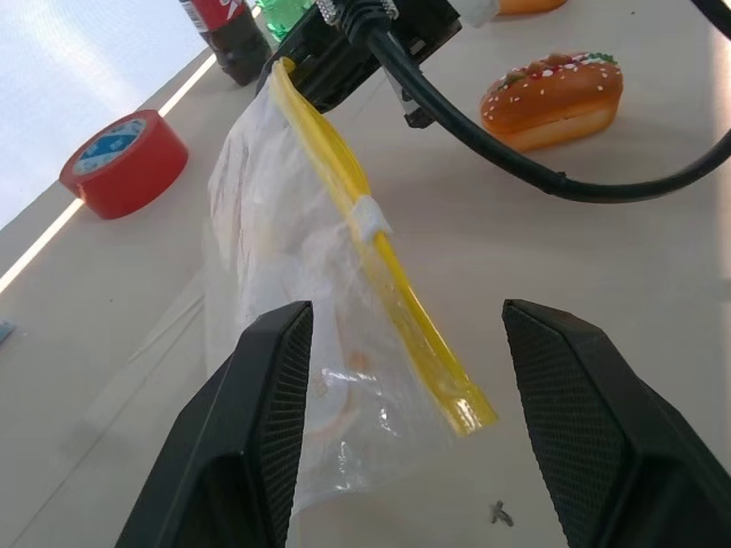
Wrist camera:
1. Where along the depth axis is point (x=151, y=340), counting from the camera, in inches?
11.1 inches
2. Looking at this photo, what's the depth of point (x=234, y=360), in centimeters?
7.3 centimeters
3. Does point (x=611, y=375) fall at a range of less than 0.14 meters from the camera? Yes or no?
Yes
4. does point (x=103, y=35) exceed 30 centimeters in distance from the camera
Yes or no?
Yes
